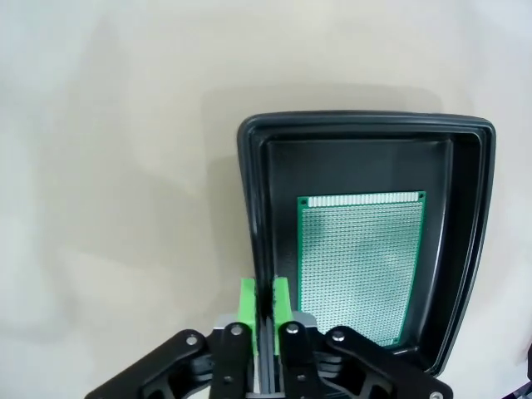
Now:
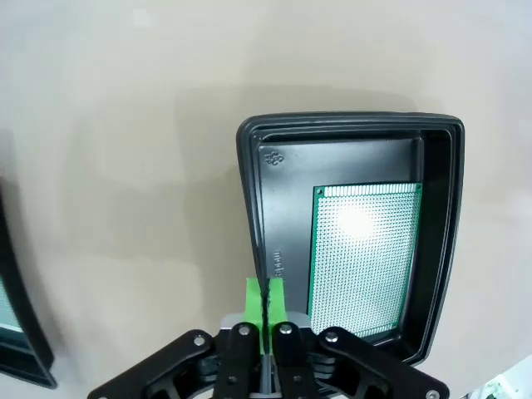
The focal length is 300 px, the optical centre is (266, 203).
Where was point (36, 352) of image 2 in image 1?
out of view
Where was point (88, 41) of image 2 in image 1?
out of view
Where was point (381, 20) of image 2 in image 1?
[32, 93]
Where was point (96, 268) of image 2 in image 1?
out of view
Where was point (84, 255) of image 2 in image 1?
out of view
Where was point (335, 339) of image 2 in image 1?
on the gripper
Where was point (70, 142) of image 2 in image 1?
out of view
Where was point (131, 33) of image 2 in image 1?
out of view
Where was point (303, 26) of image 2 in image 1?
out of view
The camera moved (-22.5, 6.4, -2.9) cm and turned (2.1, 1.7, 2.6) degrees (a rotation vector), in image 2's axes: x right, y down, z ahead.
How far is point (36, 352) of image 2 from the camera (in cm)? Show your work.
Match in image 1: out of view, so can't triangulate
Depth: about 15.9 cm
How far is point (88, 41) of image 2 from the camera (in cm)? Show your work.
Match in image 1: out of view, so can't triangulate
Depth: about 14.4 cm
